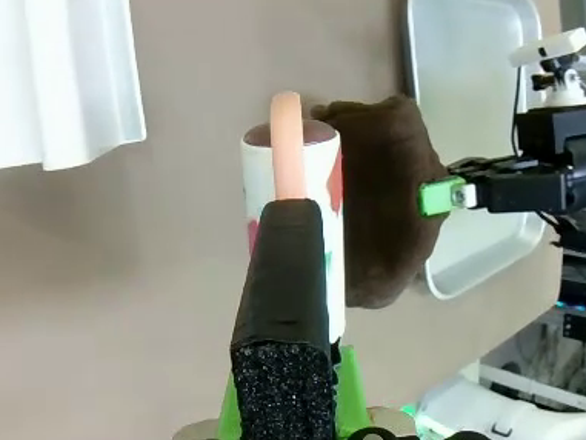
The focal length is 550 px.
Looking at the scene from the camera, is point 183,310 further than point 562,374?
No

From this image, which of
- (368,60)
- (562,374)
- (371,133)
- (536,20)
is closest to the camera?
(371,133)

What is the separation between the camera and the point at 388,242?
0.41 meters

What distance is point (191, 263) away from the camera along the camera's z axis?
431 mm

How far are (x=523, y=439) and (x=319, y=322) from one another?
2.659 ft

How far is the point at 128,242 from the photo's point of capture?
394 mm

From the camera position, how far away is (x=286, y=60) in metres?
0.47

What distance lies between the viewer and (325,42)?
1.619 feet

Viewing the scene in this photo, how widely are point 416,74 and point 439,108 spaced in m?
0.08

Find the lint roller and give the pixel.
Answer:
[306, 200]

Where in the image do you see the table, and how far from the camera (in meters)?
(5,340), 0.340 meters

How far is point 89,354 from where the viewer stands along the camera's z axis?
15.07 inches

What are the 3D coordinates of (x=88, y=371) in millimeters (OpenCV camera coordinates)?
(-152, 112, 382)

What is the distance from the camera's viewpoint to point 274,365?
0.11 m

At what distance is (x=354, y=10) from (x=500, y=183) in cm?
23.4

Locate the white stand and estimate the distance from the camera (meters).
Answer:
[37, 70], 0.257 meters

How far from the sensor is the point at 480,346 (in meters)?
0.75

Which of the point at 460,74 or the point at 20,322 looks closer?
the point at 20,322

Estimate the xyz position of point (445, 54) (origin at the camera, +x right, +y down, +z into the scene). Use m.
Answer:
(0.177, -0.193, 0.612)

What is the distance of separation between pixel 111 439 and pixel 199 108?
270mm
